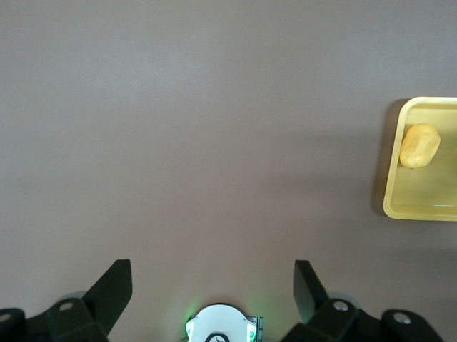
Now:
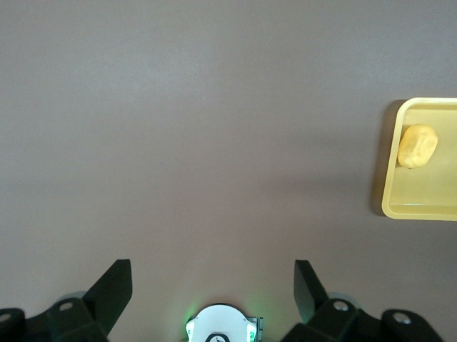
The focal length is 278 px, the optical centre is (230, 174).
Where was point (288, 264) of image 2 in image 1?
[288, 264]
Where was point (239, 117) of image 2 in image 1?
[240, 116]
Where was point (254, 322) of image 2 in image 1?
[254, 322]
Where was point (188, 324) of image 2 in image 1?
[187, 324]
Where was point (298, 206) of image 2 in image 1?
[299, 206]
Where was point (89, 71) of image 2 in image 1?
[88, 69]
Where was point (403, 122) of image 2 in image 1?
[406, 122]
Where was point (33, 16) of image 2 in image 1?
[31, 13]
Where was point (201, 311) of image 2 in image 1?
[201, 310]
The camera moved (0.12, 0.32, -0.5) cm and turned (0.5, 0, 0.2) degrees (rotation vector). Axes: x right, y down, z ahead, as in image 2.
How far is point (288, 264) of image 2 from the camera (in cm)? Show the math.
Same point in image 1: (288, 264)
Lens distortion: small
Without the rotation = (288, 264) rotated by (-0.5, 0, -0.2) degrees = (288, 266)
Parallax in y = 266 − 264 = 2 px, too small to triangulate
Depth ≈ 65.4 cm
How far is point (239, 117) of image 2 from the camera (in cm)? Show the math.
Same point in image 1: (240, 116)
Lens distortion: small
Without the rotation = (240, 116) rotated by (-0.5, 0, -0.2) degrees = (240, 118)
Parallax in x = 240 − 239 = 1 px, too small to triangulate
Depth ≈ 57.6 cm
